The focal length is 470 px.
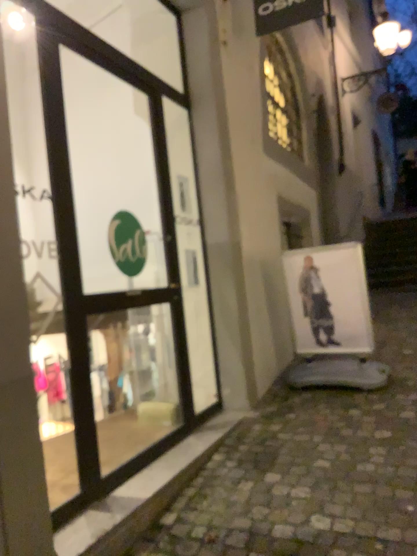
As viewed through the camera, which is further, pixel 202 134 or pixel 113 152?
pixel 113 152

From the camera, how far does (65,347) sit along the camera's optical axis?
219 cm

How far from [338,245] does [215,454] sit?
1.91 m

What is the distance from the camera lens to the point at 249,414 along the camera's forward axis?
3414 millimetres

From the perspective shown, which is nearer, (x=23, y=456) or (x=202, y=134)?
(x=23, y=456)

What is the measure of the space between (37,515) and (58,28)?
2244 mm

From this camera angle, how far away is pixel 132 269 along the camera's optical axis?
2723mm

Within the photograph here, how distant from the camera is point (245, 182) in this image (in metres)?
4.06

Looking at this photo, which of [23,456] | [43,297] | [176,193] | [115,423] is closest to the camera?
[23,456]

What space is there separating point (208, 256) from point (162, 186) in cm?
69

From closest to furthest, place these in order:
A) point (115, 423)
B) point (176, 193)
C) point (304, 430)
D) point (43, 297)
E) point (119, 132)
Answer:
point (43, 297)
point (304, 430)
point (115, 423)
point (176, 193)
point (119, 132)

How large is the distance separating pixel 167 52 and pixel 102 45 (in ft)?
4.71

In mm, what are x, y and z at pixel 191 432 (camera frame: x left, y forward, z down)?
(109, 3090, 1060)

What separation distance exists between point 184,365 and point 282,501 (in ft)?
3.90

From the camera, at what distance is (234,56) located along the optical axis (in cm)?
419

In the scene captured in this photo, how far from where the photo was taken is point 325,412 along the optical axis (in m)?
3.28

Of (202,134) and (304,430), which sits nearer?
(304,430)

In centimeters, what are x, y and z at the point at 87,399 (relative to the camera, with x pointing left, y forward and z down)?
(59, 228, 62)

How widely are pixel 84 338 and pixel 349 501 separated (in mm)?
1483

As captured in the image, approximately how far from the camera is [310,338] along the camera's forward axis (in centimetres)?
404

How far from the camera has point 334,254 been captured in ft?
12.3

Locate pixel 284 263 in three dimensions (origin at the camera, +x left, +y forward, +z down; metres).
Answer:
(-0.66, 4.02, -0.08)

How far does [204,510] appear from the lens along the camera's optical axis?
7.44ft
